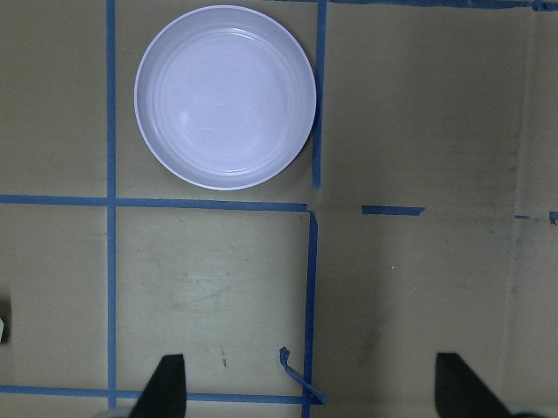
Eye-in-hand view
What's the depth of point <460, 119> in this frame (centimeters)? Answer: 47.3
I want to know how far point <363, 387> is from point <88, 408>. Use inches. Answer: 13.5
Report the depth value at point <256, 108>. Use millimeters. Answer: 471
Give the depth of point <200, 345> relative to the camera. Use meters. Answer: 0.501
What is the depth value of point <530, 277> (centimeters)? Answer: 48.9
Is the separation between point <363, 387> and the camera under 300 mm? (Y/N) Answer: N.
